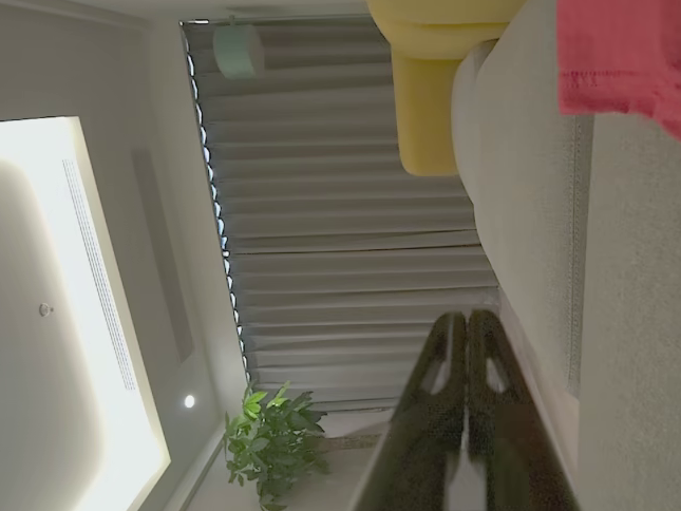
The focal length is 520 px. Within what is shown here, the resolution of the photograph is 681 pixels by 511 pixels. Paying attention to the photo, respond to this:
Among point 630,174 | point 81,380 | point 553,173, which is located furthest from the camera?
point 81,380

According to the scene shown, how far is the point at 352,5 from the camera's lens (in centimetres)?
304.8

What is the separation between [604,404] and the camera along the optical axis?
29.8 centimetres

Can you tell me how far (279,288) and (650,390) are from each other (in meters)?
3.98

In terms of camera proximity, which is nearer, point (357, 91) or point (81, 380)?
point (81, 380)

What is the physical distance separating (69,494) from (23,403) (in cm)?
57.0

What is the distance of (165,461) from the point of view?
3.52 metres

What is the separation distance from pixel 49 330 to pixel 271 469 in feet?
4.94

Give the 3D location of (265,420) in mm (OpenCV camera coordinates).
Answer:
(-477, 1084, 3538)

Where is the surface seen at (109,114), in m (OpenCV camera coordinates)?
(-1.281, -0.796, 3.355)

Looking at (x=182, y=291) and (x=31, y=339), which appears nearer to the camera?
(x=31, y=339)

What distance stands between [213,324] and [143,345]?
27.39 inches

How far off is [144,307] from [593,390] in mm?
3597

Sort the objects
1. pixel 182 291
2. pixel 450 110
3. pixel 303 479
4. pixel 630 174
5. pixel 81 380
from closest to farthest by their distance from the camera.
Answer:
pixel 630 174, pixel 450 110, pixel 81 380, pixel 303 479, pixel 182 291

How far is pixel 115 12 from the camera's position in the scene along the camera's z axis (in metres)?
3.29

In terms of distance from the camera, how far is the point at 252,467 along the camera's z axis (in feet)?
11.58

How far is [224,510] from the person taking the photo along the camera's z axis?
3475 millimetres

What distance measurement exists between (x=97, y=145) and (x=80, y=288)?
0.81m

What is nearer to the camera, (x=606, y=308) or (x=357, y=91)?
(x=606, y=308)

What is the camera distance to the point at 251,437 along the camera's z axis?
3508 millimetres

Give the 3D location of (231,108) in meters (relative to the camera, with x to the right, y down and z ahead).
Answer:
(-0.704, -0.991, 3.826)

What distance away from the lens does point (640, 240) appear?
23.9cm

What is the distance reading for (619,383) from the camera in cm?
27.2
